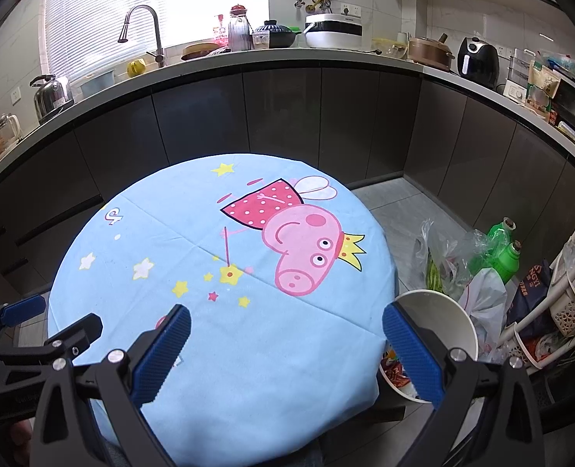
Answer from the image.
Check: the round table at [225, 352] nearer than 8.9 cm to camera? No.
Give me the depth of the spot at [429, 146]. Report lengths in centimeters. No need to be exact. 116 cm.
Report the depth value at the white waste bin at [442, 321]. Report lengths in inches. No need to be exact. 14 in.
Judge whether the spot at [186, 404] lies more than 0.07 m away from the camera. Yes.
